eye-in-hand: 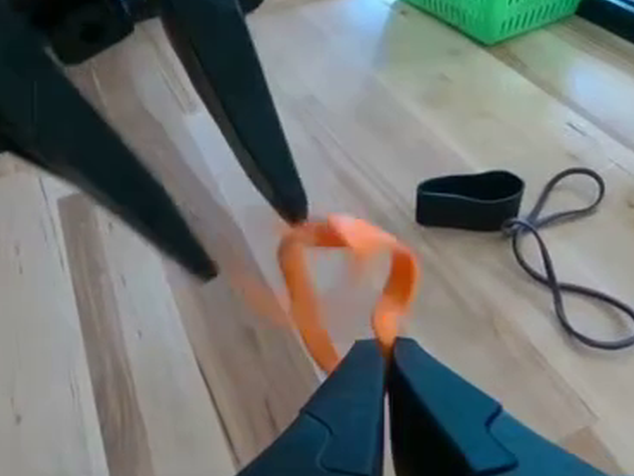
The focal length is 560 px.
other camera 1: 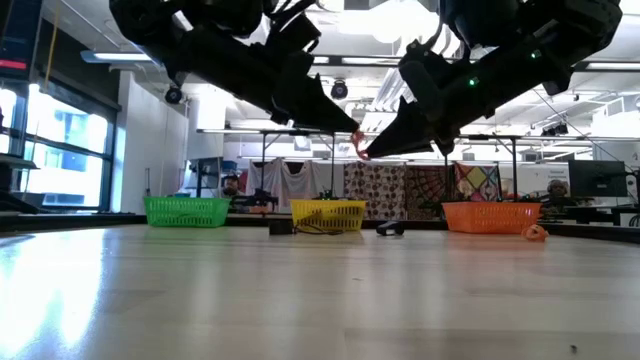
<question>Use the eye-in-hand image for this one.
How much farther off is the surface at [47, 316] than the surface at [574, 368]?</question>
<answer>Close to 1.8 inches.</answer>
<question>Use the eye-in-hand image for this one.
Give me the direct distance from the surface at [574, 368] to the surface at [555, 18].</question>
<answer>12.4 inches or so.</answer>
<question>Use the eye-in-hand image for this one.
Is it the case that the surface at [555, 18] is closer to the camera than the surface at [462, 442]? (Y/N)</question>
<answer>N</answer>
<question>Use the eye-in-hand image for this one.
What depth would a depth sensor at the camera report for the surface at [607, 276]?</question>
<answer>Roughly 10.0 inches from the viewpoint.</answer>
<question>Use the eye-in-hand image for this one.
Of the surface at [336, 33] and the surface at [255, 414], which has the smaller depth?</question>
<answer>The surface at [255, 414], by the look of it.</answer>
